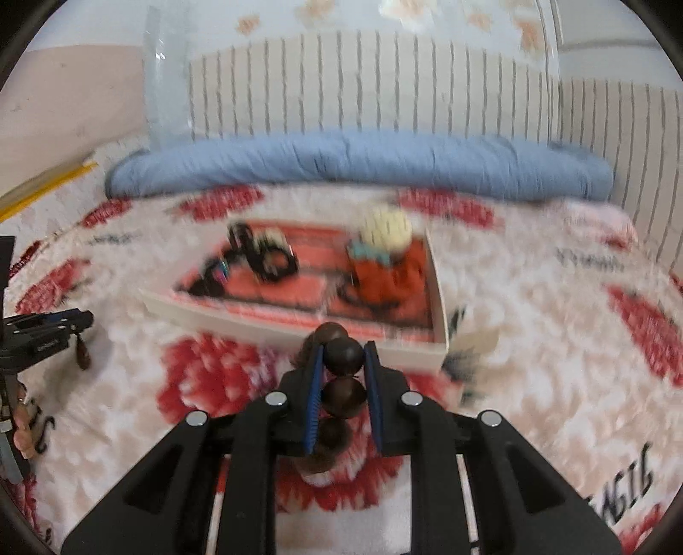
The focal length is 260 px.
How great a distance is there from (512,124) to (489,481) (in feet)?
4.508

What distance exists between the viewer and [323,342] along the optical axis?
123mm

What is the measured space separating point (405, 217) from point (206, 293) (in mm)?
255

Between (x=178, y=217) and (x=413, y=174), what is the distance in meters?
0.627

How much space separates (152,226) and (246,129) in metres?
0.763

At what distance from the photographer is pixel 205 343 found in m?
0.232

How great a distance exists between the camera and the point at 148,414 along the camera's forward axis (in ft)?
0.518

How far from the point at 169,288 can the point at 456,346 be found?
35.1cm

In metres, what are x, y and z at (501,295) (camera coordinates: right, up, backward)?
(0.206, -0.020, -0.296)

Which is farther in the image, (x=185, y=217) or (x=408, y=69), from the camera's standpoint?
(x=408, y=69)

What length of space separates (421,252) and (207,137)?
1.243m

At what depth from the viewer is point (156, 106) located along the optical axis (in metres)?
0.877

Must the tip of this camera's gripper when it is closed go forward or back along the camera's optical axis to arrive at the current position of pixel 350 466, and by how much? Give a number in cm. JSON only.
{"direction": "forward", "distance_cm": 1.9}

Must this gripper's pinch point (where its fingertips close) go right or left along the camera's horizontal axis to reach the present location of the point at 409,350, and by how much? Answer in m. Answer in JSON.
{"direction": "right", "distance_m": 0.052}

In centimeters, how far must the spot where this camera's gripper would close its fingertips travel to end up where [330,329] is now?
1.4

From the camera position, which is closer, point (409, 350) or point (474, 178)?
point (409, 350)

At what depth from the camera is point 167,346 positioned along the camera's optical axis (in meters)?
0.224

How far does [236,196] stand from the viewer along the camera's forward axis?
63.7 cm

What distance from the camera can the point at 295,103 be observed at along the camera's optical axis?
0.944 metres

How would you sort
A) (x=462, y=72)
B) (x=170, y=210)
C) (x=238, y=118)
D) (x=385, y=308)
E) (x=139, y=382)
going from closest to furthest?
(x=139, y=382), (x=385, y=308), (x=170, y=210), (x=462, y=72), (x=238, y=118)

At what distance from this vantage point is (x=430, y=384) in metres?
0.206

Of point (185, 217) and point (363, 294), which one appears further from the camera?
point (185, 217)

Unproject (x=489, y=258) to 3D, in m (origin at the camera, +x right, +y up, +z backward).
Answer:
(0.231, 0.035, -0.368)

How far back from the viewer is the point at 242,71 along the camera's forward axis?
0.848 metres

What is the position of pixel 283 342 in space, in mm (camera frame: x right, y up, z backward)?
(-52, -55, -223)

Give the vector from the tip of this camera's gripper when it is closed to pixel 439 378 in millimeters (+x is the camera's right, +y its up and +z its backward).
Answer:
(85, -50, -80)

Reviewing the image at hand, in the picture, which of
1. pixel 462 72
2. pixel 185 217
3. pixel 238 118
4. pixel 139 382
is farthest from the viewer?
pixel 238 118
